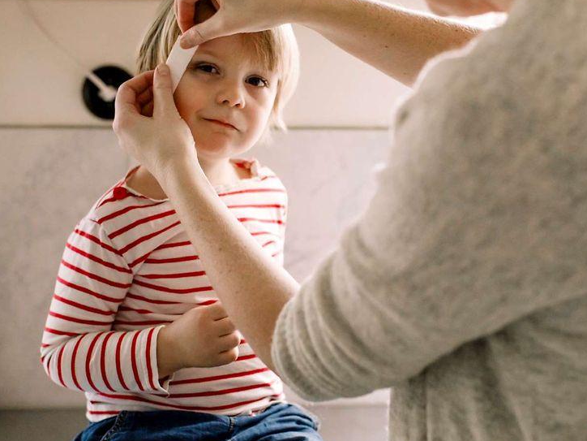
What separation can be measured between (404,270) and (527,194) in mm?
86

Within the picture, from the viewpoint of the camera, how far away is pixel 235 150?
42.1 inches

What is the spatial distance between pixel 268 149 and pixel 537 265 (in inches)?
44.1

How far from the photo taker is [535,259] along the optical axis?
1.60ft

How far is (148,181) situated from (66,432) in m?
0.65

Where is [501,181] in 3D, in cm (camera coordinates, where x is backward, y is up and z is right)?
(-47, 2, 12)

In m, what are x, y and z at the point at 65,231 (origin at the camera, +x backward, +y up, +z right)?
(-1.58, -0.02, -0.43)

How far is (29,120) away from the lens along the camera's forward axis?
1.56m

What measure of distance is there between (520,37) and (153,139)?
0.42 metres

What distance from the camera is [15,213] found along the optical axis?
158 cm

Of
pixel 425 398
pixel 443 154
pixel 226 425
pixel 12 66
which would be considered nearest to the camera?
pixel 443 154

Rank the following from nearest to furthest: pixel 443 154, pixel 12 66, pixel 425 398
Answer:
pixel 443 154 → pixel 425 398 → pixel 12 66

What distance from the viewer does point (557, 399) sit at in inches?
22.1

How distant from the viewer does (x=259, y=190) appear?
1.17 metres

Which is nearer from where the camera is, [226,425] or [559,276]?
[559,276]

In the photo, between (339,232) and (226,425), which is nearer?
(226,425)

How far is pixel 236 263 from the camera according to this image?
0.68m

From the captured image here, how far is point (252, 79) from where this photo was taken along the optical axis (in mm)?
1053

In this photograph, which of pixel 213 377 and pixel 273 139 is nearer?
pixel 213 377

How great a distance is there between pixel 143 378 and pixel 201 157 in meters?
0.30

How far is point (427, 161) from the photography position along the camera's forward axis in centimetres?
48

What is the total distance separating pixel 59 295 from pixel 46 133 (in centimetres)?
64

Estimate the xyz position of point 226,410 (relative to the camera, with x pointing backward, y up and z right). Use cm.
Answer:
(-104, -24, -8)
